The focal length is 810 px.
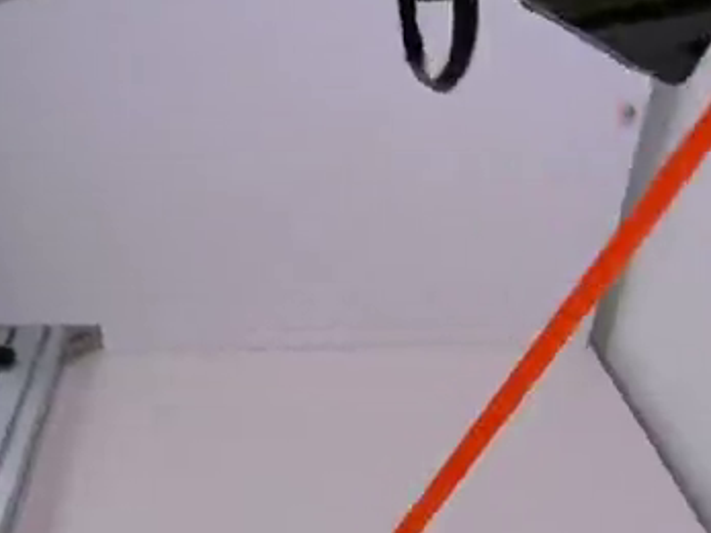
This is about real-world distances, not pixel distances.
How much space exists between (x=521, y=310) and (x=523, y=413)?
15.1cm

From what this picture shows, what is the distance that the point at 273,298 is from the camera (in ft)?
3.148

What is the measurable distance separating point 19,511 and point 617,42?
706 millimetres

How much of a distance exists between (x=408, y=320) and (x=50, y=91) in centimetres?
48.1

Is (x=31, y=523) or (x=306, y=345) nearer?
(x=31, y=523)

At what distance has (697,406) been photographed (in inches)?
33.13

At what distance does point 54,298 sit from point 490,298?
1.714 ft

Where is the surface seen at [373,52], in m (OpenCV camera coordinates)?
(0.018, -0.215, 0.844)

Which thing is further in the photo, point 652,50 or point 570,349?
point 570,349

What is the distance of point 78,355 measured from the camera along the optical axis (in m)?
0.946

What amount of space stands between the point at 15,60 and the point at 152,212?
20.1cm

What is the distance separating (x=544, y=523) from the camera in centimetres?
76.6

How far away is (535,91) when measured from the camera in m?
0.889

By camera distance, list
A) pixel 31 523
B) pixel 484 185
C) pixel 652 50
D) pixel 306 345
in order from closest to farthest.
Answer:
1. pixel 652 50
2. pixel 31 523
3. pixel 484 185
4. pixel 306 345

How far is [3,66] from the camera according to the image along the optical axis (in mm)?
802

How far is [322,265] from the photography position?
3.115 feet

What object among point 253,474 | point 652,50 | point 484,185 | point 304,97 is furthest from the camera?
point 484,185

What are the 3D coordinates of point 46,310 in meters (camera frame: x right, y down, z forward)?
(-0.364, 0.052, 0.932)

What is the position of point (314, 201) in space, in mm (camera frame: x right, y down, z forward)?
(-46, -70, 911)

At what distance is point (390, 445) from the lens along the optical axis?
0.852m

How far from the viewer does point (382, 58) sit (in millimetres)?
848

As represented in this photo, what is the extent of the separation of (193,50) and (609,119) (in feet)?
1.488

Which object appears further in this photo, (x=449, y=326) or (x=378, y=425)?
(x=449, y=326)
